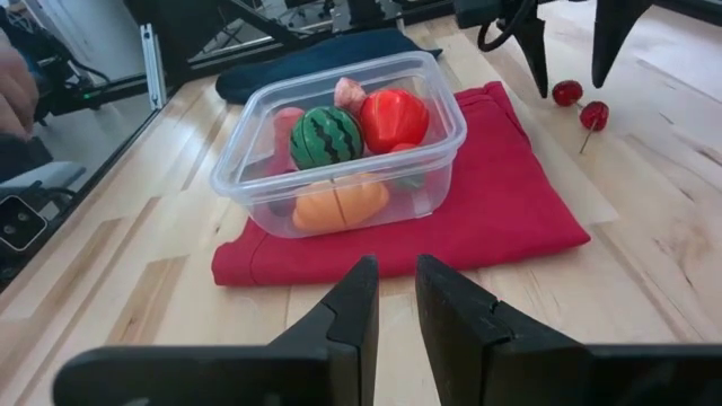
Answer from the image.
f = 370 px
Turning the photo upside down by spinning it 180 degrees, on which side would the red toy fruit at x=568, y=91 appear, left or right?
Answer:
left
Suppose the red toy fruit at x=568, y=91 gets towed away from the green striped toy melon. Which side of the red toy fruit at x=568, y=91 is at the front, left or right?
Answer:
right
